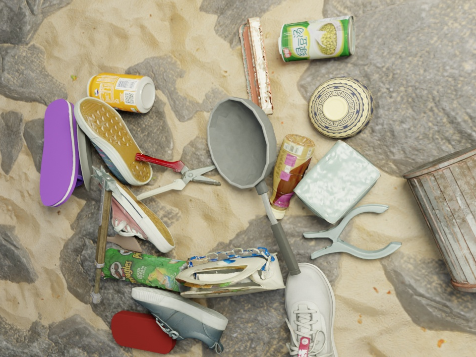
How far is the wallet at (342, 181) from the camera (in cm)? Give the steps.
Opposite edges: (362, 155), (311, 210)
True size across the line of sight ≈ 13.6 cm
Size in pixels = √((362 − 311)² + (210 − 155)²) = 75 px
Focal length ≈ 450 px
Depth = focal length × true size / size in pixels = 450 × 13.6 / 75 = 81.6 cm
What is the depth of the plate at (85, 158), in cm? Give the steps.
Opposite edges: (82, 130), (88, 190)
True size across the line of sight ≈ 13.8 cm
Size in pixels = √((88 − 82)² + (190 − 130)²) = 60 px
Depth = focal length × true size / size in pixels = 450 × 13.8 / 60 = 103.5 cm
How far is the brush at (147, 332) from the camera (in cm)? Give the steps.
Opposite edges: (110, 328), (176, 341)
True size across the line of sight ≈ 16.1 cm
Size in pixels = √((176 − 110)² + (341 − 328)²) = 67 px
Depth = focal length × true size / size in pixels = 450 × 16.1 / 67 = 108.1 cm
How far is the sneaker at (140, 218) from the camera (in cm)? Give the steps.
Opposite edges: (108, 184), (174, 247)
True size across the line of sight ≈ 21.0 cm
Size in pixels = √((174 − 108)² + (247 − 184)²) = 91 px
Depth = focal length × true size / size in pixels = 450 × 21.0 / 91 = 103.8 cm
